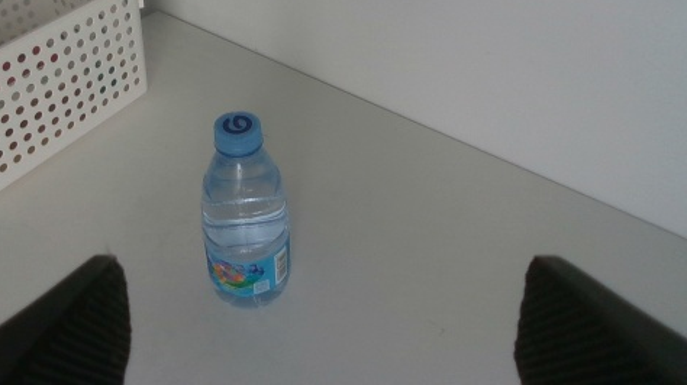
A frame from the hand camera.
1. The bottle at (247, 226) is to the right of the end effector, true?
nope
